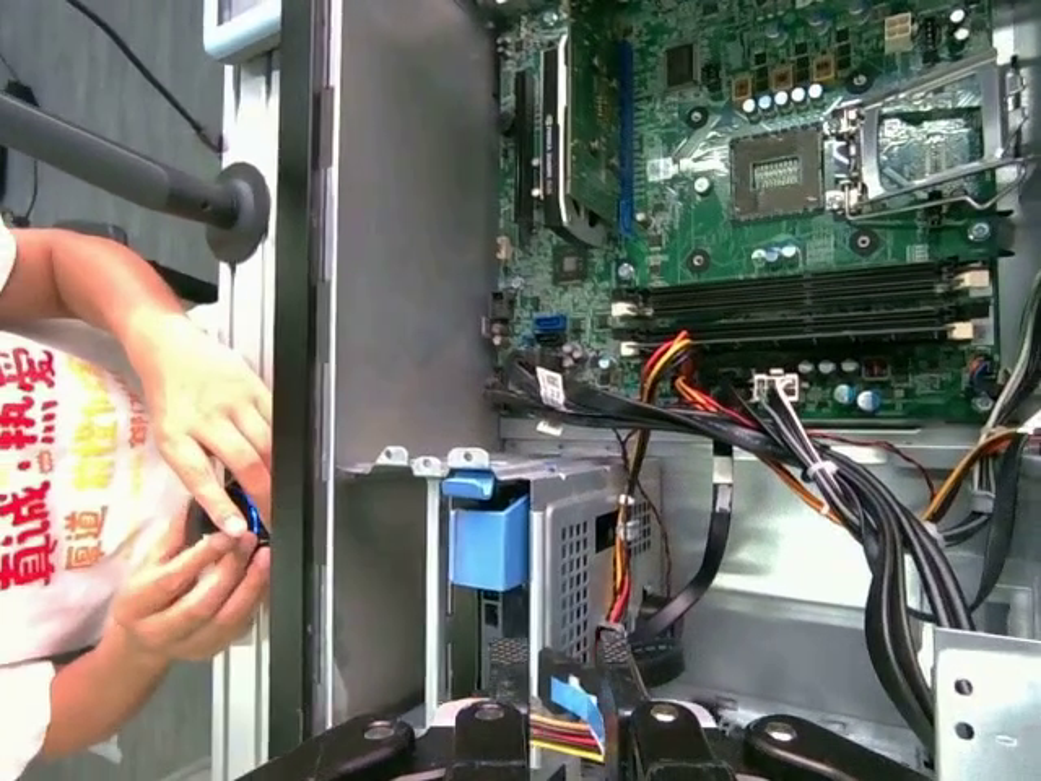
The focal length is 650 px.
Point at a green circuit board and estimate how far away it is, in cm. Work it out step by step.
Pixel: (713, 204)
Opposite edges: (500, 212), (980, 212)
Size in pixels = 980 - 500 = 480 px
Real size ≈ 23.7 cm
Depth = focal length × real size / size in pixels = 650 × 23.7 / 480 = 32.1 cm
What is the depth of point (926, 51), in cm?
27.6
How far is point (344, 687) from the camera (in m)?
0.270
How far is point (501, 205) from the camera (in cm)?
38.6
